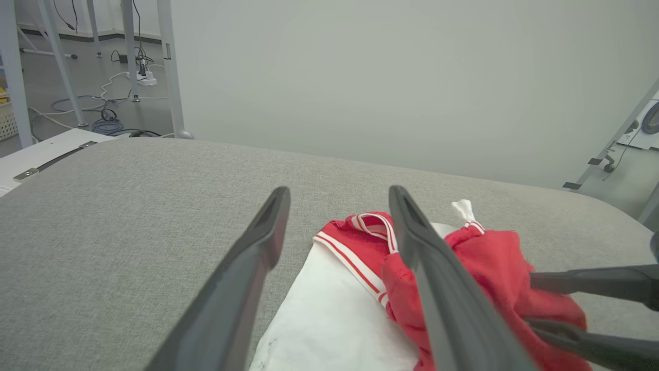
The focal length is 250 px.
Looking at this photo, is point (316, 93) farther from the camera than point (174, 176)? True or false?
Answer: True.
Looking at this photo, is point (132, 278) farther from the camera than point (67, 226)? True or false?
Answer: False.
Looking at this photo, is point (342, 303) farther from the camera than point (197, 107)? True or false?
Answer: False.
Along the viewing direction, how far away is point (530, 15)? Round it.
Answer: Close to 51 cm.
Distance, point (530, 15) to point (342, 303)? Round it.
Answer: ~68 cm
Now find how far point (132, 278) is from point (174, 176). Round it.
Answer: About 15 cm.
